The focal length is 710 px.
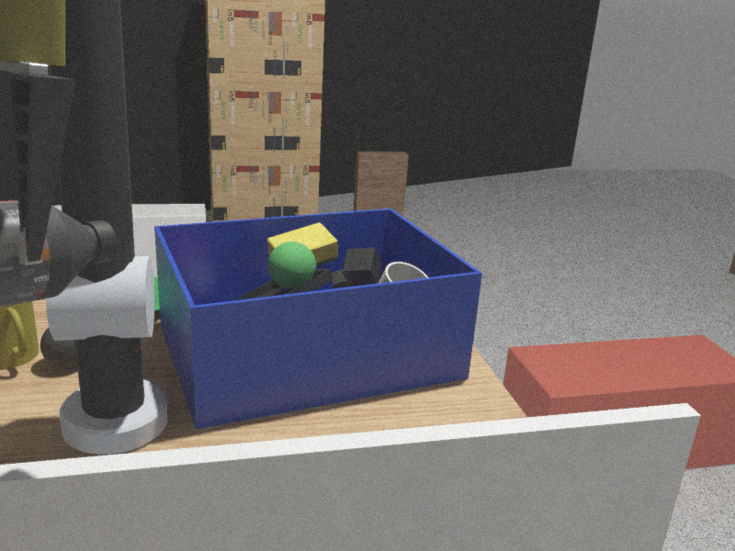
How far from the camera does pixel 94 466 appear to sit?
530mm

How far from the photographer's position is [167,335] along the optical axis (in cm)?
106.8

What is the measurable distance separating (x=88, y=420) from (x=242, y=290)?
384 millimetres

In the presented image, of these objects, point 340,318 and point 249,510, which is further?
point 340,318

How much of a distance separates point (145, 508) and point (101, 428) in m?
0.314

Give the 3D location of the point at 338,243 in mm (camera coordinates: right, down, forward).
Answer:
(-50, -54, 1211)

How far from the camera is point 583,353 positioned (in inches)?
93.16

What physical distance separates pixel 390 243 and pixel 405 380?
31.4 centimetres

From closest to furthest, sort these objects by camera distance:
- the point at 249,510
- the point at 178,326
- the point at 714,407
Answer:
1. the point at 249,510
2. the point at 178,326
3. the point at 714,407

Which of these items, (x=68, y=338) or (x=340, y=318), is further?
(x=340, y=318)

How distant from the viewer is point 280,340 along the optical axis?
0.894 m

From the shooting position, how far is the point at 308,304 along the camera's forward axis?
35.02 inches

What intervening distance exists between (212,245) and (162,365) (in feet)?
0.678

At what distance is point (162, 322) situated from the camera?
1.118 meters

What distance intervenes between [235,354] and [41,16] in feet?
1.763

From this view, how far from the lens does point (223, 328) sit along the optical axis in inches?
33.67

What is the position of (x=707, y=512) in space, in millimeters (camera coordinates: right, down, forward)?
(1044, 728, 2167)

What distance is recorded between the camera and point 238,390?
0.897 meters

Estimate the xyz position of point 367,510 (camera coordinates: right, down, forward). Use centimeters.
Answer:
(0.0, 19.8, 59.7)

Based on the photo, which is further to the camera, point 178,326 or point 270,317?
point 178,326

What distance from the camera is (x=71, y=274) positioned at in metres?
0.457

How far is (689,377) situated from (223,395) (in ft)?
6.003

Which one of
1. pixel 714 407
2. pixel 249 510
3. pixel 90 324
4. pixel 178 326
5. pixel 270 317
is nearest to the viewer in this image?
pixel 249 510
